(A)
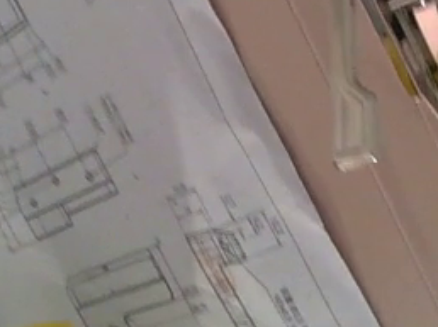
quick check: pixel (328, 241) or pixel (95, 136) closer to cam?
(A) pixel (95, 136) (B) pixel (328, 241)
B
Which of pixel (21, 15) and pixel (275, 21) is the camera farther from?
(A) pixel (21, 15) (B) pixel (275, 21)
A
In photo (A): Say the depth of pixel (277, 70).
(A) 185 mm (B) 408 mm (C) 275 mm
A
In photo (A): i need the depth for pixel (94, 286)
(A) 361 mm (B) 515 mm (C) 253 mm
C
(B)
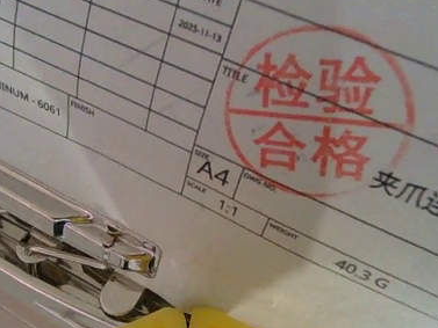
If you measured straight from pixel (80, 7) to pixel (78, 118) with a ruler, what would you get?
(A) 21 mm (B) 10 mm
A
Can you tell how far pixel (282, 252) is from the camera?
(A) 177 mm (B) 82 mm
B
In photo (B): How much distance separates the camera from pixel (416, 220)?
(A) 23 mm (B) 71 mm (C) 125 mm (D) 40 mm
B
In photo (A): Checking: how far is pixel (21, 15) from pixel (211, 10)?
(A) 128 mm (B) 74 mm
B
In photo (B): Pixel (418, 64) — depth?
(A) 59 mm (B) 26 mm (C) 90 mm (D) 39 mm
A
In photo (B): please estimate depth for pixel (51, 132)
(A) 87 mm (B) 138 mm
A
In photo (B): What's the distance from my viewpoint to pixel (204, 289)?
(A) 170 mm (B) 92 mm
B
